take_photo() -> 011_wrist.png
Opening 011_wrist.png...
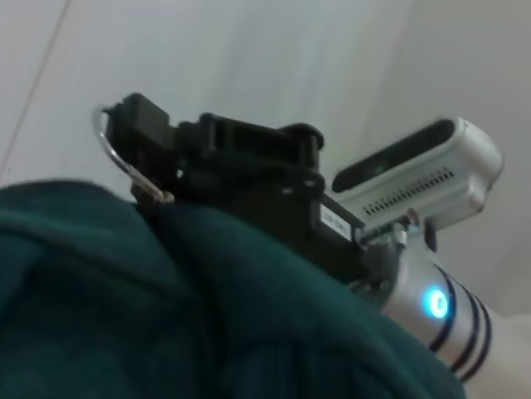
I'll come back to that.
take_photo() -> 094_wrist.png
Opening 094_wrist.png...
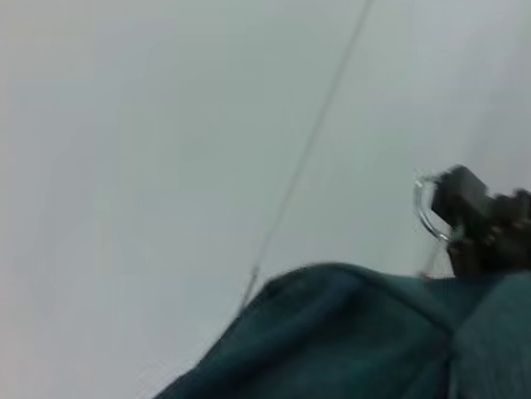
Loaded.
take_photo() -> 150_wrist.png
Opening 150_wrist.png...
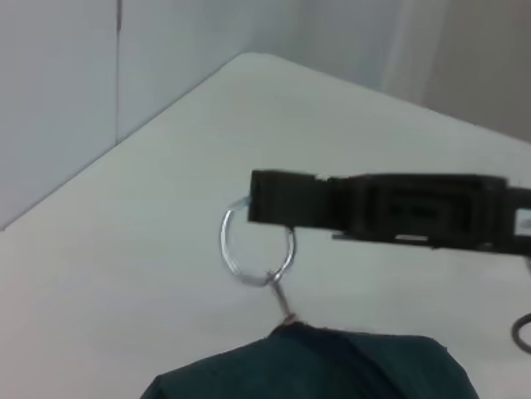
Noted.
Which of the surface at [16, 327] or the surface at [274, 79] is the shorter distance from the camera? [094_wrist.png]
the surface at [16, 327]

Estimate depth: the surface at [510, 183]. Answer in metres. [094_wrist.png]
1.10 metres

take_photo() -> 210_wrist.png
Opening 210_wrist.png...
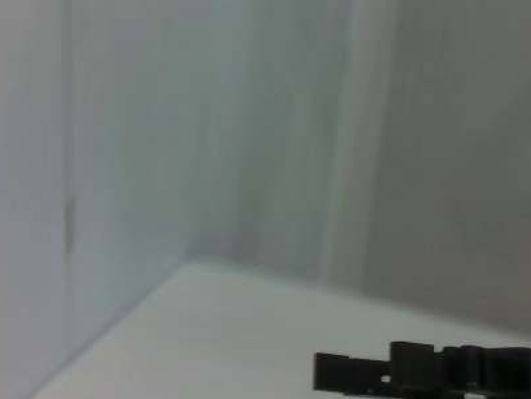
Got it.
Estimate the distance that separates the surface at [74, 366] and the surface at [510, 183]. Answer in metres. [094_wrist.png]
0.70 metres

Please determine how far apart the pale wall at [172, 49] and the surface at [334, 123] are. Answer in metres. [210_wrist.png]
0.56 metres

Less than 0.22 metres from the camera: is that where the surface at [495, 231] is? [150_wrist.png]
nope

